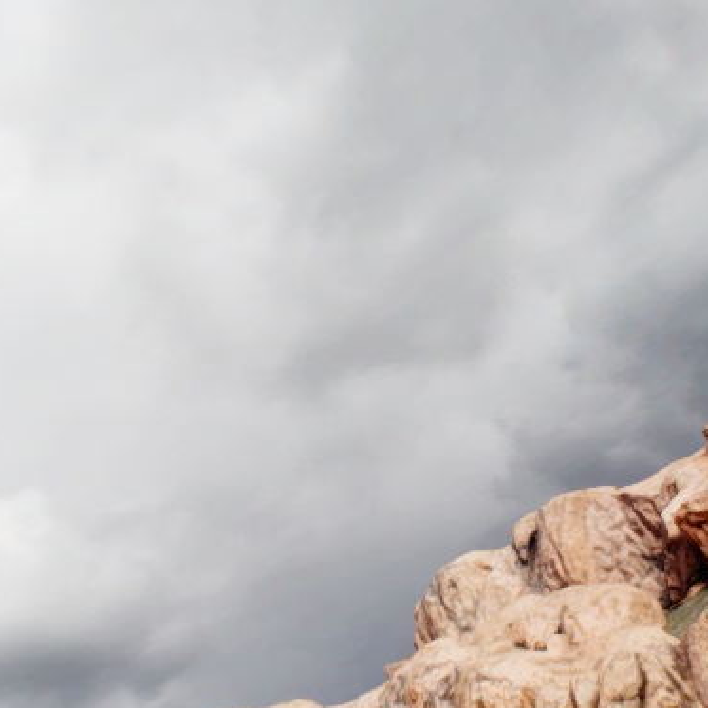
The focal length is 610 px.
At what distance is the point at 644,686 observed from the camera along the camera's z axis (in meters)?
27.5

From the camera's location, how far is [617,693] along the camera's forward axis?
2792 cm

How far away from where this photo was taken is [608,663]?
29.8 metres

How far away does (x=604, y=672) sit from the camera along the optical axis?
2941cm
